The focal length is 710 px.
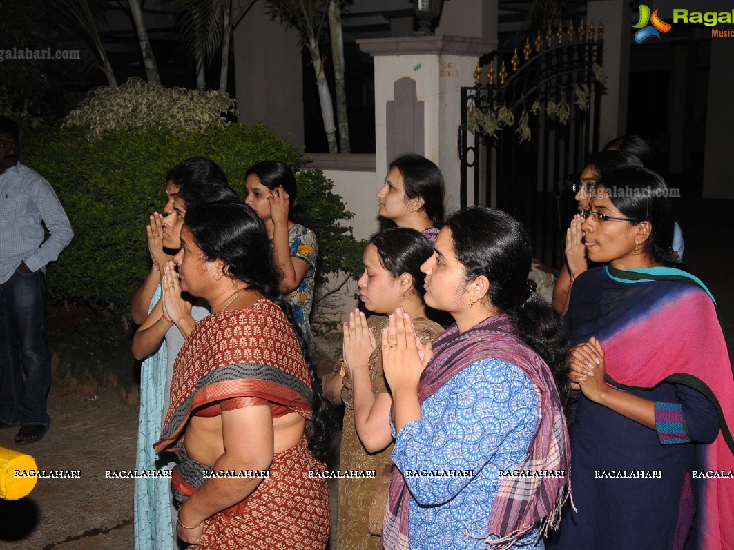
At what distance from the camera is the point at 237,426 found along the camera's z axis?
2.05m

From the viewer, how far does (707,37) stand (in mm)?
17989

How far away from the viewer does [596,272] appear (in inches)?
110

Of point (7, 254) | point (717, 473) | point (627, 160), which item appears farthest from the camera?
point (7, 254)

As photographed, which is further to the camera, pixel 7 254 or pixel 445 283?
pixel 7 254

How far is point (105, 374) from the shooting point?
5.89 m

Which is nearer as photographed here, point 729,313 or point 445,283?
point 445,283

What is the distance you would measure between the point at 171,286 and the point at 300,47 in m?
6.18

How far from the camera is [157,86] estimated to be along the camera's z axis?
21.7ft

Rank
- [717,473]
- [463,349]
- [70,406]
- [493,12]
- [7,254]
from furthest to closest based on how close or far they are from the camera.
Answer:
1. [493,12]
2. [70,406]
3. [7,254]
4. [717,473]
5. [463,349]

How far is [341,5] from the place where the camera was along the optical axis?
774 cm

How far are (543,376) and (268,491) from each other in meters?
0.94

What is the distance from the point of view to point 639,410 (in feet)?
8.01

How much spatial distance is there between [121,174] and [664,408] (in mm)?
4505

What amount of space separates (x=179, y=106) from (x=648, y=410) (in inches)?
203

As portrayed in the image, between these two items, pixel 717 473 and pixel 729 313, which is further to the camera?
pixel 729 313

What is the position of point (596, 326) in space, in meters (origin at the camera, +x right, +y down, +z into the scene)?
(0.87, 0.20, 2.68)

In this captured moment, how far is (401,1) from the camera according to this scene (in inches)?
474

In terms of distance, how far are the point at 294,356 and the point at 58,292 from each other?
15.7 feet

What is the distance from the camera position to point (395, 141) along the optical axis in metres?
5.72

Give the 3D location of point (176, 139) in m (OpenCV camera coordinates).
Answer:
(-1.53, -1.09, 5.76)

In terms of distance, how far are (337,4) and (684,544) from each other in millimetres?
6132

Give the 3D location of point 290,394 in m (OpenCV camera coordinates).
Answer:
(-0.23, 0.36, 2.18)
